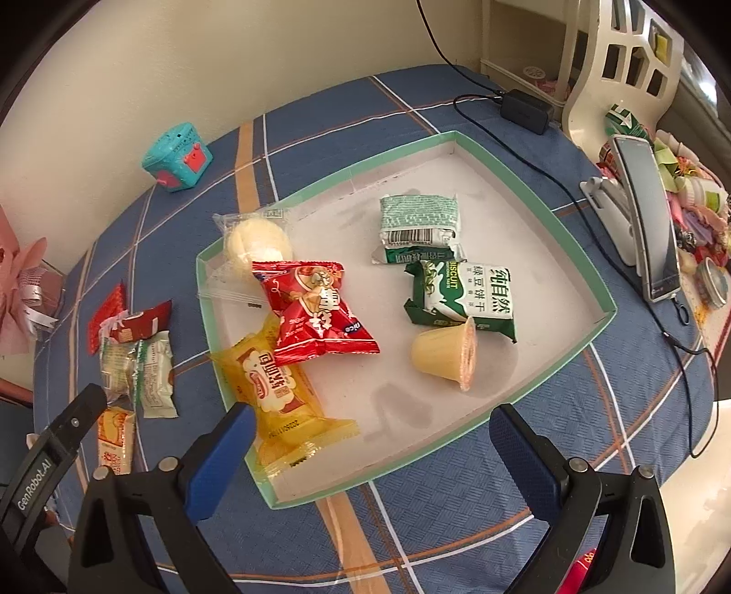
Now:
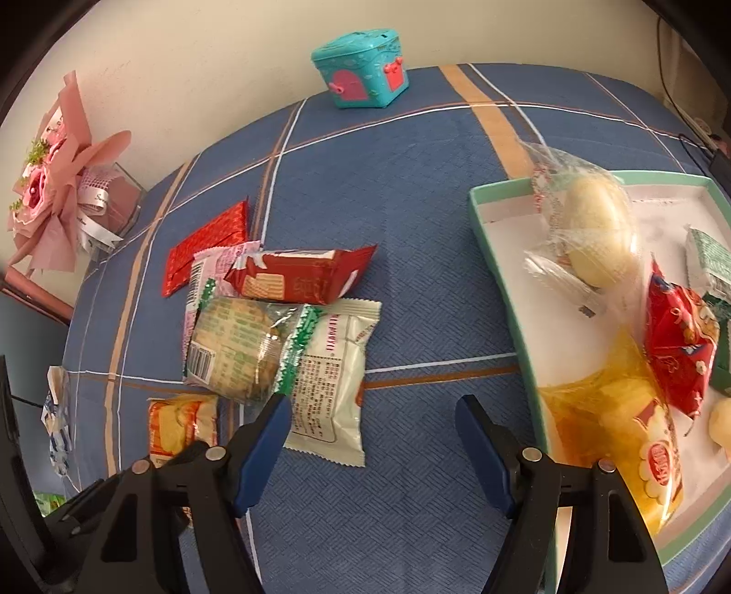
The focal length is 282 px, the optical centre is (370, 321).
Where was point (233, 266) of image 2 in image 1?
[112, 329]
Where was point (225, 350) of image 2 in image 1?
[113, 370]
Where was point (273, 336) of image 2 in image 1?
[129, 358]
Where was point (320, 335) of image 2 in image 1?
[149, 353]
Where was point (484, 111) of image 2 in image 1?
[242, 173]
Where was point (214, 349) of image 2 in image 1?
[110, 371]
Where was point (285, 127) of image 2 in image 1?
[140, 216]
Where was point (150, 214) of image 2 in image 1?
[73, 297]
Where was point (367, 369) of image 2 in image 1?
[173, 366]
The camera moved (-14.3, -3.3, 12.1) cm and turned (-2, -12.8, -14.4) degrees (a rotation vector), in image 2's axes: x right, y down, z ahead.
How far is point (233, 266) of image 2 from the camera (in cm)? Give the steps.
Same point in image 1: (112, 329)
Lens distortion: too large to triangulate
Depth: about 14.3 cm
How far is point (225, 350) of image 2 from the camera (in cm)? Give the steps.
Same point in image 1: (113, 370)
Lens distortion: too large to triangulate
Depth: about 12.7 cm
